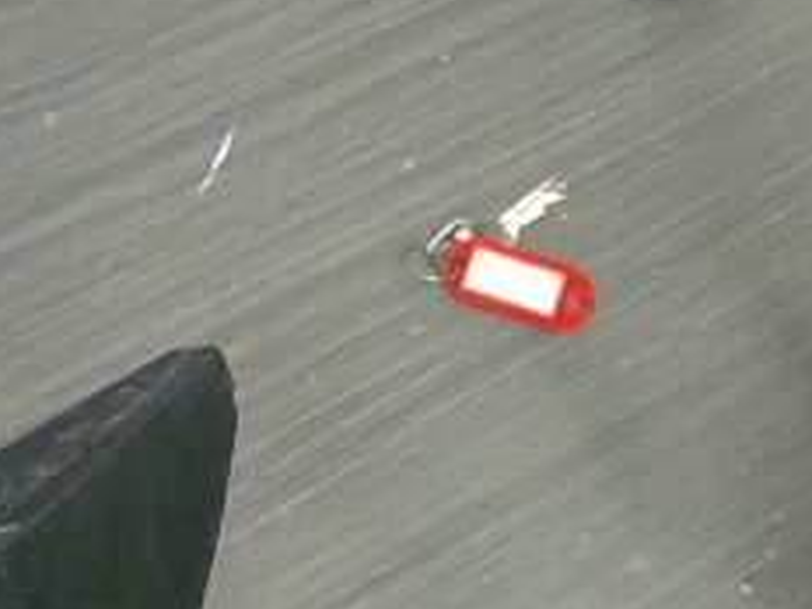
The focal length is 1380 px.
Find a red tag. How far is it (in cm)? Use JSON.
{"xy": [491, 274], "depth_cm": 43.7}
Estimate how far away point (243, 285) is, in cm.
43.0
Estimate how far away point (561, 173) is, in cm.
45.8
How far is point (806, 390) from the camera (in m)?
0.439
